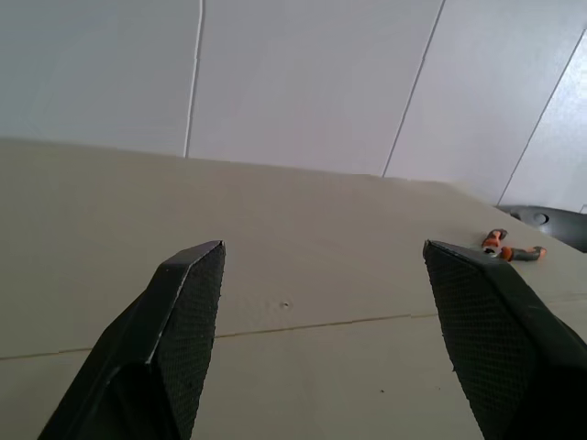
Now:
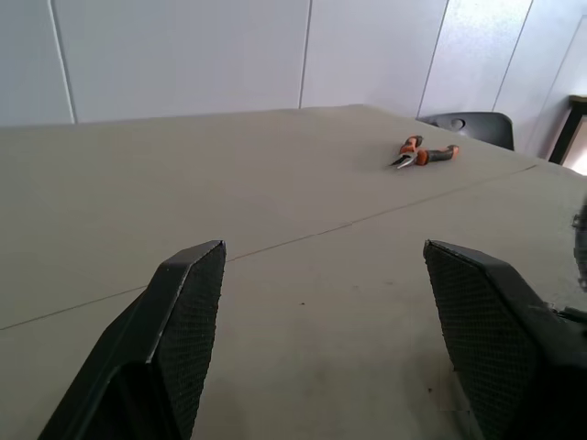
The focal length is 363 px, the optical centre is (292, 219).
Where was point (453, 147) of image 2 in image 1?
[540, 248]
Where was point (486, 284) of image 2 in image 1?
on the gripper
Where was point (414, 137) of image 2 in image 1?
[498, 231]
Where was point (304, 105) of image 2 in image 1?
[387, 174]
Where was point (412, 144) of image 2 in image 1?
[496, 237]
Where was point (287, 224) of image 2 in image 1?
[367, 299]
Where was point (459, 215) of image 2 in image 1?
hidden
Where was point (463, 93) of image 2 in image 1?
[551, 189]
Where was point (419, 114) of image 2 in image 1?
[500, 201]
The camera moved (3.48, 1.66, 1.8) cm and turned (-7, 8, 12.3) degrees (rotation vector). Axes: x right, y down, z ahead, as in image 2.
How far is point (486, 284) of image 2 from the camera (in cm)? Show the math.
Match in image 1: it moves with the camera, so can't triangulate
Depth ≈ 7.2 cm
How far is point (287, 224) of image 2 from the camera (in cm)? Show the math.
Match in image 1: (367, 299)
Lens distortion: small
Corrected for the turn = (367, 299) rotated by (7, -8, -12.3) degrees = (325, 241)
Parallax in x = 325 − 287 = 38 px
Pixels from centre = 325 − 292 = 33 px
Depth = (focal length × move right − pixels from centre × move ahead) ÷ parallax = (363 × 3.48 − 33 × 1.8) ÷ 38 = (1263.24 − 59.4) ÷ 38 = 1203.84 ÷ 38 = 31.7 cm
